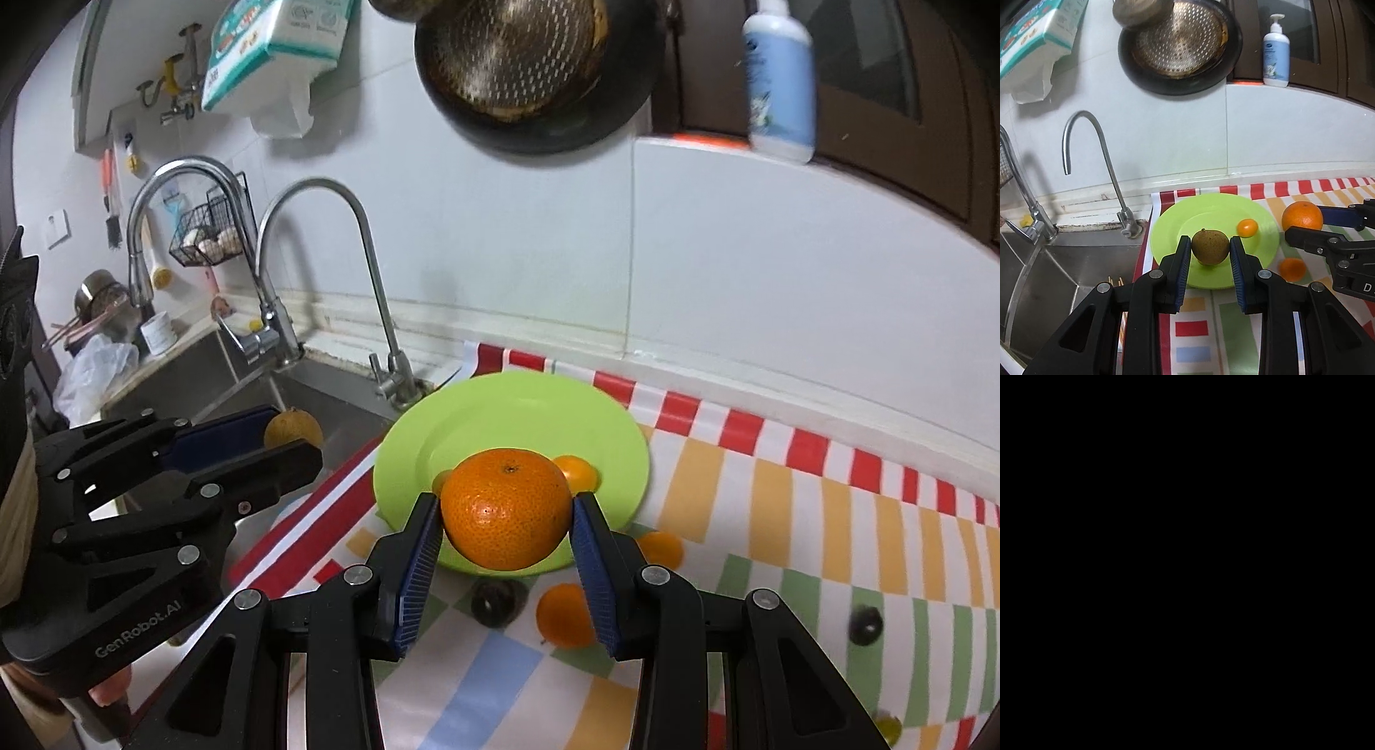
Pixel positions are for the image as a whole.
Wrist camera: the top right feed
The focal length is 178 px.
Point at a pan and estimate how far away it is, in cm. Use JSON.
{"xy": [1180, 46], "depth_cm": 20.6}
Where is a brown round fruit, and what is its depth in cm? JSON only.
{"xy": [1210, 246], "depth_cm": 11.2}
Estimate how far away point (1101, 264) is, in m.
0.28
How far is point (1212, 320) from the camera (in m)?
0.18
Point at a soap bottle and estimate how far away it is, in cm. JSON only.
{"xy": [1275, 55], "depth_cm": 26.3}
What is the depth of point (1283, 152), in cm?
38.8
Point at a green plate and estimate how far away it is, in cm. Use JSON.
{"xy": [1169, 230], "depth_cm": 30.7}
